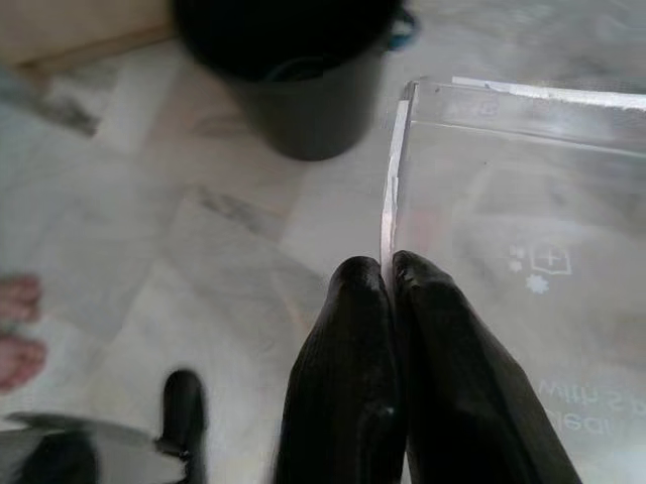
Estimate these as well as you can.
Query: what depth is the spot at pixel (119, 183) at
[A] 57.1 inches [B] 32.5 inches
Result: B
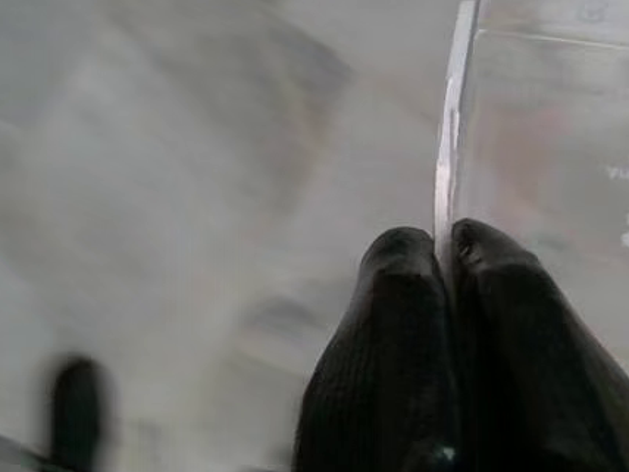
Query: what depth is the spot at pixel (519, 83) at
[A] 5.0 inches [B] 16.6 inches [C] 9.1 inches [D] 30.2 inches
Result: A
